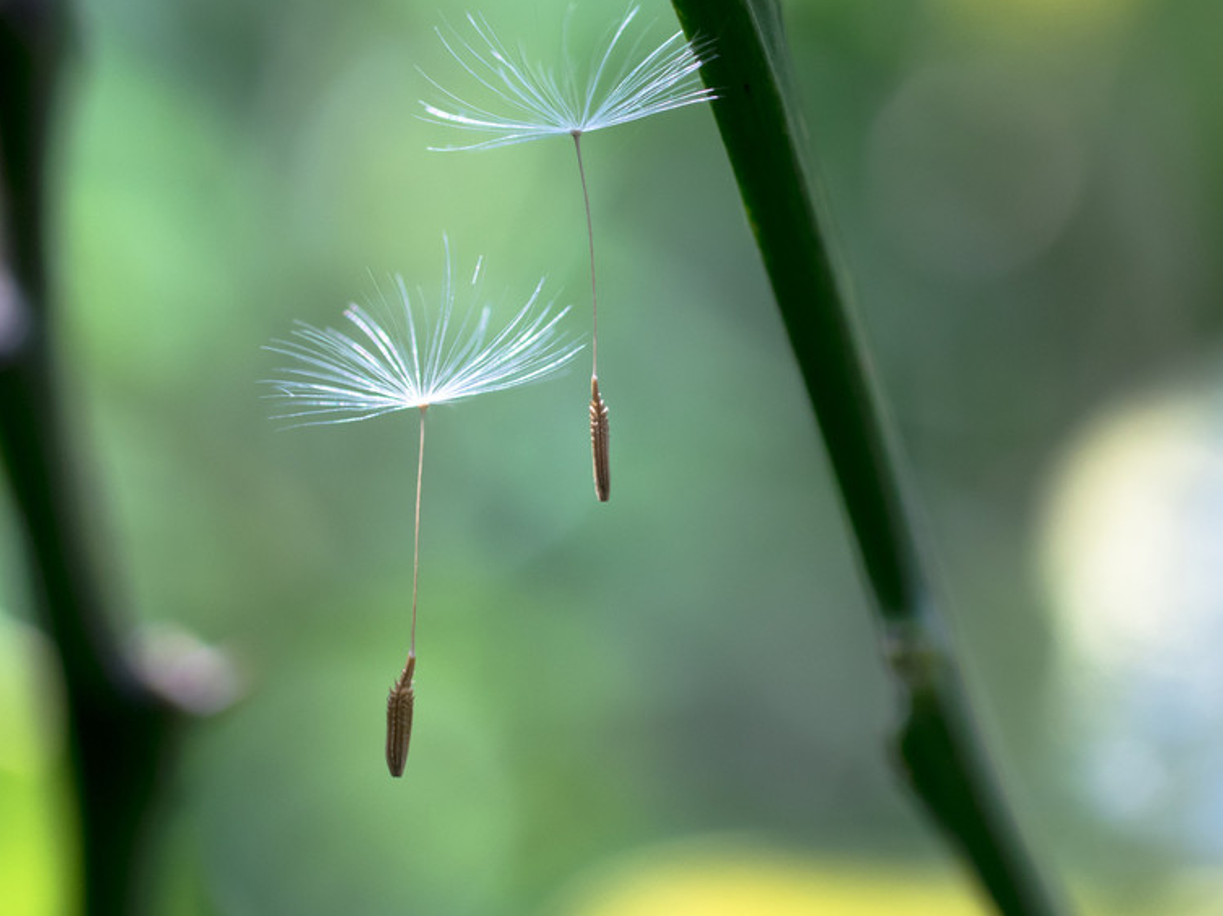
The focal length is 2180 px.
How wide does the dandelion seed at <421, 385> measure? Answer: roughly 1.0 centimeters
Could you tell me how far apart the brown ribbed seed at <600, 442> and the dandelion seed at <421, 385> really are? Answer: roughly 1.6 centimeters
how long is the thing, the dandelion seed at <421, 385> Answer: roughly 1.9 centimeters
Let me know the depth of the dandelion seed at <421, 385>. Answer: roughly 7.7 centimeters
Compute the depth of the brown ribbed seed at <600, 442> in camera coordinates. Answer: roughly 6.3 centimeters
